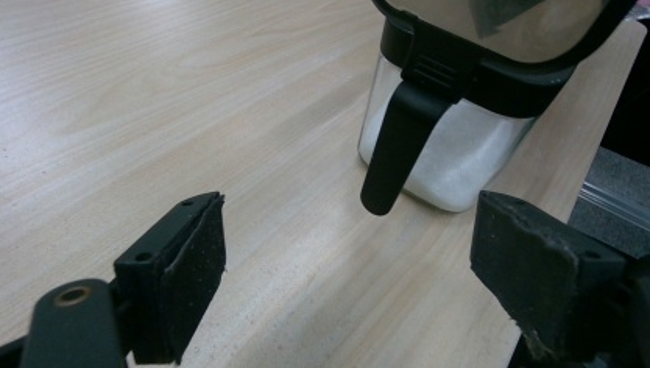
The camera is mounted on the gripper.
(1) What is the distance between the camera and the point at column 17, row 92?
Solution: 0.206 m
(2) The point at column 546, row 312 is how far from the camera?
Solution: 0.070 m
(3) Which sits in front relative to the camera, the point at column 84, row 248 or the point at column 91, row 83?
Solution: The point at column 84, row 248
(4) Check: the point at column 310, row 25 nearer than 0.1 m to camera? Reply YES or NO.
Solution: NO
